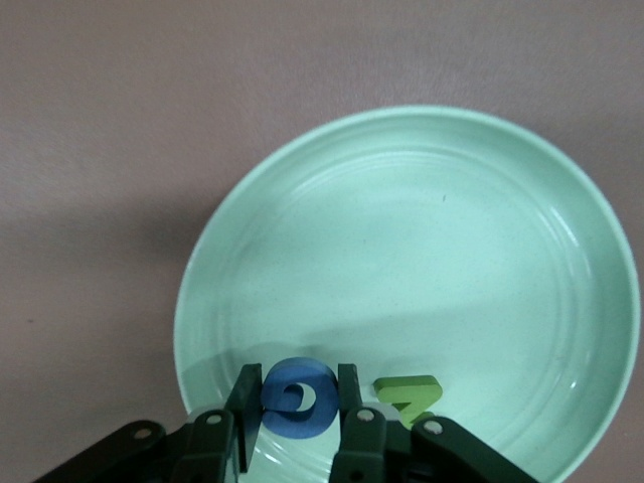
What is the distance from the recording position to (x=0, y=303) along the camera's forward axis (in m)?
0.18

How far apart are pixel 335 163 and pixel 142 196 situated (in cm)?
8.8

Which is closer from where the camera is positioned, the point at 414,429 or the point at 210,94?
the point at 414,429

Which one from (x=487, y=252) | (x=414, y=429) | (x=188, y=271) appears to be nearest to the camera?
(x=414, y=429)

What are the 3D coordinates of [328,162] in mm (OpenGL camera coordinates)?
(2, 34, -164)

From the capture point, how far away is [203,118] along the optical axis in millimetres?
169

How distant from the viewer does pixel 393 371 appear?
0.19m

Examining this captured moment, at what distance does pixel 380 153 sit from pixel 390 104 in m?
0.02

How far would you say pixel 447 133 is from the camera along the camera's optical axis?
158 mm

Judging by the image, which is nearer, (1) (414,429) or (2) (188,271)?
(1) (414,429)

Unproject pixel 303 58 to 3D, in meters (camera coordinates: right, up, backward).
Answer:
(-0.009, 0.079, -0.167)

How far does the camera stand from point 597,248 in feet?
0.55

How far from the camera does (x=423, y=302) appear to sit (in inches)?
7.22

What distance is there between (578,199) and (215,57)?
0.536 feet

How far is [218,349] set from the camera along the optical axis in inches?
6.75

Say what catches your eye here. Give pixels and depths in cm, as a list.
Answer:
- blue letter (298, 397): 15.4 cm

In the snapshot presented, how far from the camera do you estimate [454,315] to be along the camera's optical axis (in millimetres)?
185

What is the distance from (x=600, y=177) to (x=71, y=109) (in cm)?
24.0
